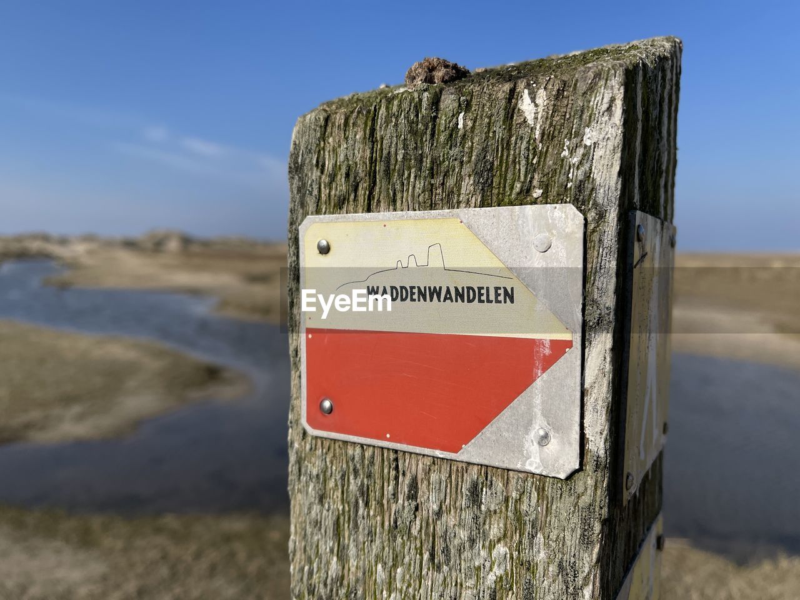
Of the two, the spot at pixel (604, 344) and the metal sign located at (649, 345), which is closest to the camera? The spot at pixel (604, 344)
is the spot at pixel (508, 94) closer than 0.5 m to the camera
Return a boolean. True
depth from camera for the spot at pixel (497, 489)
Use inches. 10.2 in
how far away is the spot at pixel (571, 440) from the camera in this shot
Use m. 0.245 m
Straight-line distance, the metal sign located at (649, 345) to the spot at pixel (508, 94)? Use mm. 116 mm
